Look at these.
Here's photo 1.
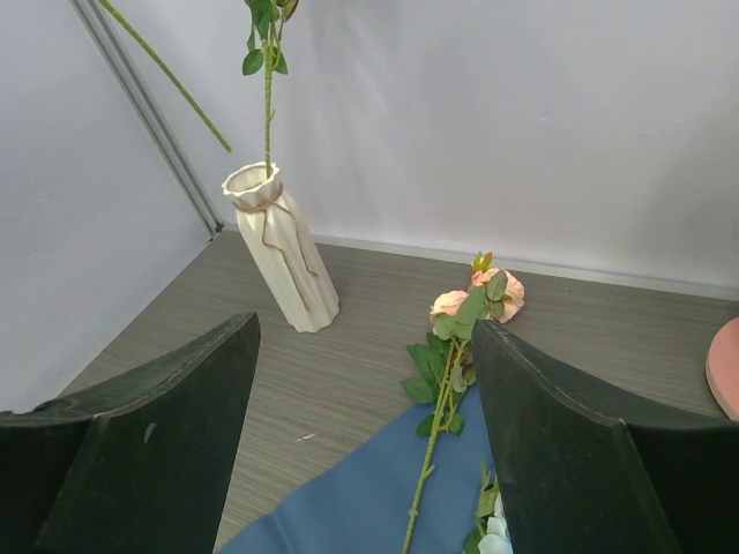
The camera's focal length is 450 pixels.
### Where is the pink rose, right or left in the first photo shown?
right

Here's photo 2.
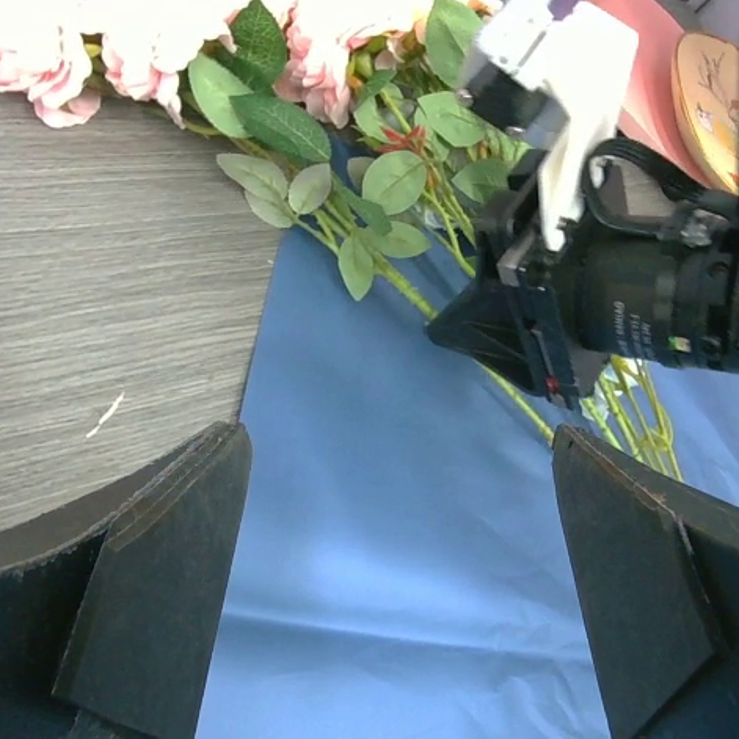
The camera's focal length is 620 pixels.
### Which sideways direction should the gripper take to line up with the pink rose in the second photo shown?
left

